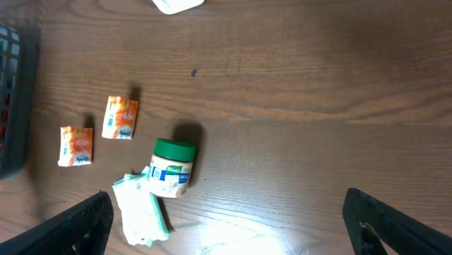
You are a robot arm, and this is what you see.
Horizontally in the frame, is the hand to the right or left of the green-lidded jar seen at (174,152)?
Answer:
right
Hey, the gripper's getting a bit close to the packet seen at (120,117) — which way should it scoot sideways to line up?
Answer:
left
